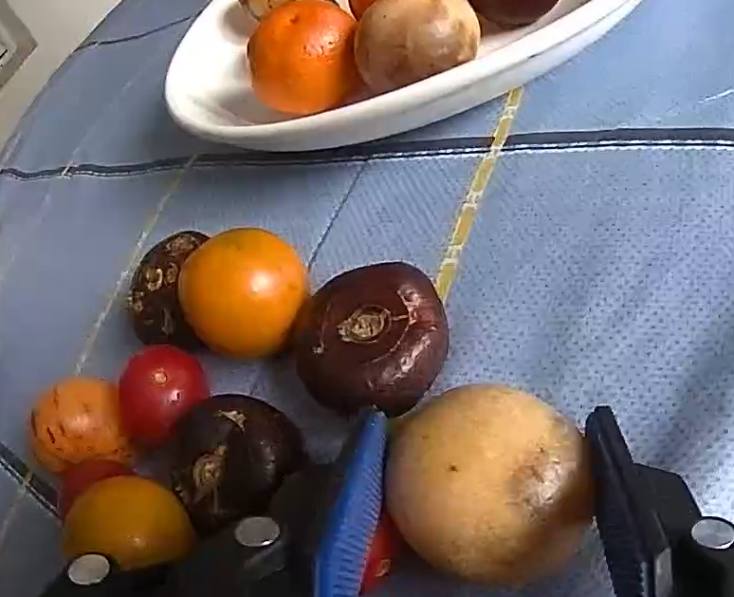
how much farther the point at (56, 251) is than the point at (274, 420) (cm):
16
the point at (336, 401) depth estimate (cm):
15
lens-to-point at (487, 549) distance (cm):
10
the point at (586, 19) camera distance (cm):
15
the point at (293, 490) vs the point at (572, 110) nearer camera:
point at (293, 490)
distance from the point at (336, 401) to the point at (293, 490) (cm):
5
